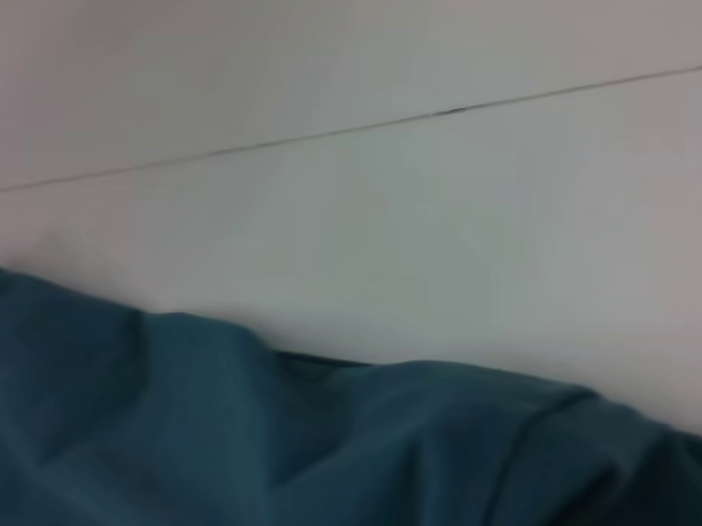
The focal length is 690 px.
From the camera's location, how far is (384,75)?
379 millimetres

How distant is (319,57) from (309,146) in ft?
0.245

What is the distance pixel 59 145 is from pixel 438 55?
0.285 meters

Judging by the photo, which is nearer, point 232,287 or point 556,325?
point 556,325

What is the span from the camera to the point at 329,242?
1.067 ft

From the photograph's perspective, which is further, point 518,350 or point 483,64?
point 483,64

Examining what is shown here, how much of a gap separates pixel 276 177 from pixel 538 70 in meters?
0.142

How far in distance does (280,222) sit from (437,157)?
0.084 meters

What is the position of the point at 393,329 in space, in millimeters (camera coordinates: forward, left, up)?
(280, -17, -27)

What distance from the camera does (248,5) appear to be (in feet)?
1.624

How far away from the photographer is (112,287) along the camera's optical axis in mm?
379

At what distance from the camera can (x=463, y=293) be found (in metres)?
0.274

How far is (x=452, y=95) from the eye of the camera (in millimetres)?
345

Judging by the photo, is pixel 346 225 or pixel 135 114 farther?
pixel 135 114

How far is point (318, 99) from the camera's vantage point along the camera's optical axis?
39.3 centimetres

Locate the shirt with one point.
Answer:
(275,442)

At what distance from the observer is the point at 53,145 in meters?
0.503

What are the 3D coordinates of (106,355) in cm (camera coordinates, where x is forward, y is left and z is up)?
(32.5, 11.3, -4.3)
